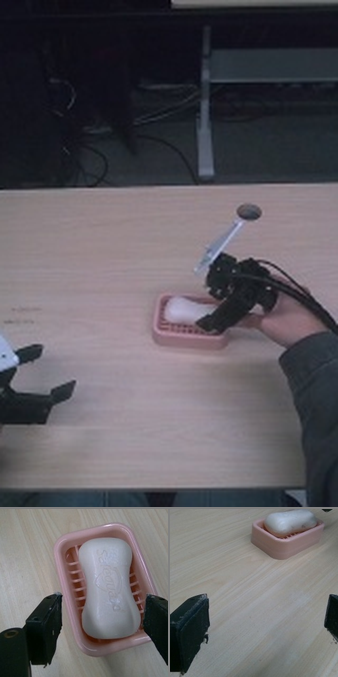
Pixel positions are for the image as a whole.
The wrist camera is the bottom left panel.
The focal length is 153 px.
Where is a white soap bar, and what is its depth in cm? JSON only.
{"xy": [108, 589], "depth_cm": 12.6}
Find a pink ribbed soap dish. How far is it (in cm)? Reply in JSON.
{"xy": [63, 551], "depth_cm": 15.2}
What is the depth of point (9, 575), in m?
0.18
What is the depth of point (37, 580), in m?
0.18
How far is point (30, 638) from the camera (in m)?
0.07
